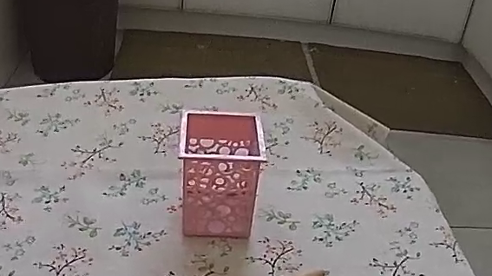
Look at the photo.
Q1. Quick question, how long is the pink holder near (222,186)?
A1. 4.9 inches

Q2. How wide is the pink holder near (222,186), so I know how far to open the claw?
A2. 2.8 inches

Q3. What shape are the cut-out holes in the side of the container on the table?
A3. The cut-out holes are round.

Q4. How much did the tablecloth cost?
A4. The photo can't tell us what the tablecloth cost.

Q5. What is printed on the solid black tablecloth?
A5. The tablecloth isn't solid black; it is whitish with a print of small floral sprigs.

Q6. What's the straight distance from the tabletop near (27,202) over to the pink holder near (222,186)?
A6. 8.5 inches

